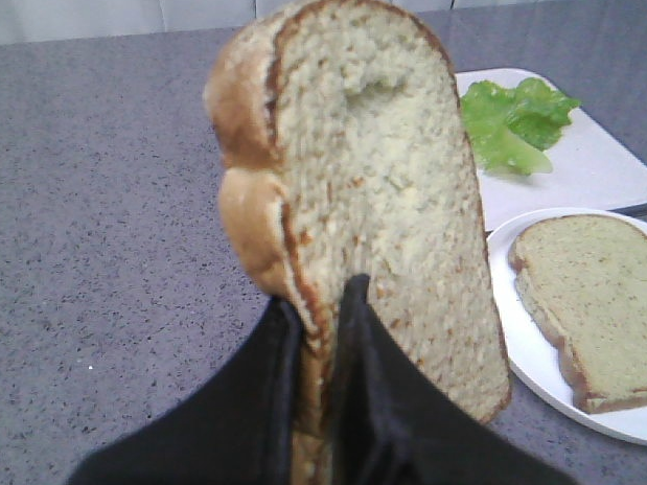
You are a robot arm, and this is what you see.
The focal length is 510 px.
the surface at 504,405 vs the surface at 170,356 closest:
surface at 504,405
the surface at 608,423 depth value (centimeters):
28
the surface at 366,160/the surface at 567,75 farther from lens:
surface at 567,75
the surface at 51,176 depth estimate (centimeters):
43
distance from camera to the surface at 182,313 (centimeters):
34
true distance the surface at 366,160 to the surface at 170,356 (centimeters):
23
